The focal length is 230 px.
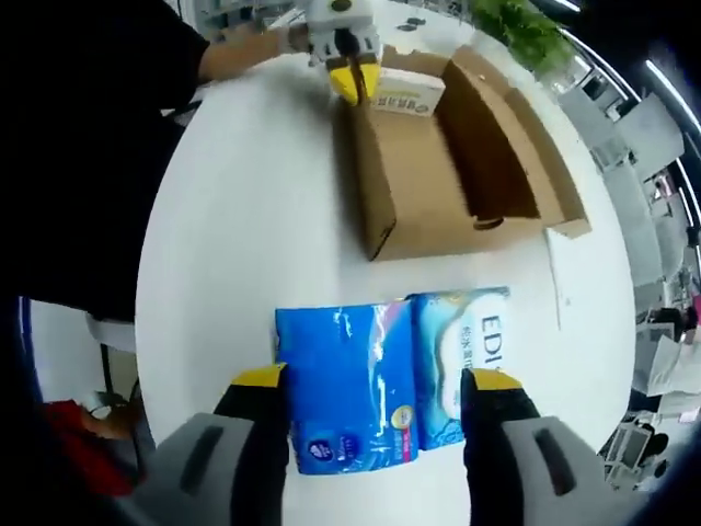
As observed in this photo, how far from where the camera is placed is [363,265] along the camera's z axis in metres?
0.230

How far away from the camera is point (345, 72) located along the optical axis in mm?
170

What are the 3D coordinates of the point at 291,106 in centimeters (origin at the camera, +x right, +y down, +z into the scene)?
(-11.2, -23.8, 26.7)

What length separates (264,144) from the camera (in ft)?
0.805

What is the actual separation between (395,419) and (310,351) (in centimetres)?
7.9

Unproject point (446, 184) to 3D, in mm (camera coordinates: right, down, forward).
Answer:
(98, -105, 265)

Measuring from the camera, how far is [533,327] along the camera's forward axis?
0.250 m

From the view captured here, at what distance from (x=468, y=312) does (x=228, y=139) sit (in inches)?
13.71

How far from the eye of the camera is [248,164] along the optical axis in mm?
235

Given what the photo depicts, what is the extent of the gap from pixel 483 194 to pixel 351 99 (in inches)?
7.25

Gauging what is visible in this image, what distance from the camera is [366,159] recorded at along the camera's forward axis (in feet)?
0.643

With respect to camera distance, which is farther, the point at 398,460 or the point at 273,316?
the point at 273,316

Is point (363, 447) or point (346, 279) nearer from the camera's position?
point (363, 447)

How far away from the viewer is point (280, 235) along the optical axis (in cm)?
22.4

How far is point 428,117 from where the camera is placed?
29.5 cm

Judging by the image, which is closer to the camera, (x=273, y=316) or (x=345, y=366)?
(x=345, y=366)

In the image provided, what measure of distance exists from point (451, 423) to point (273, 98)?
460mm

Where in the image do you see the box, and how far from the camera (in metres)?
[438,175], 0.266 metres
